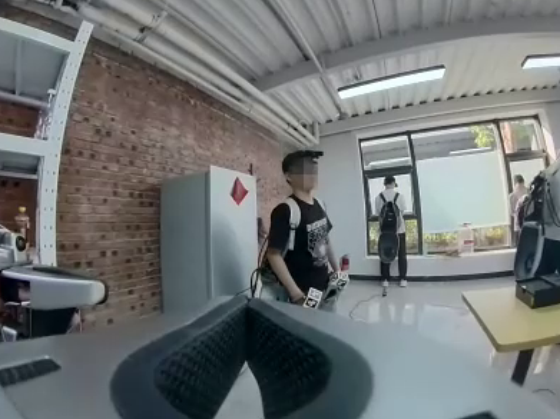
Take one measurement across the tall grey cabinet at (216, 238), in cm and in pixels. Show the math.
Physical span ≈ 68.5 cm
Edge pixels: (161, 238), (257, 238)
Span in the image = 257 - 161 = 96 px
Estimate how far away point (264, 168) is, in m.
2.890
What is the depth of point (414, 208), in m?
3.058
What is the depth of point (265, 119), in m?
2.740
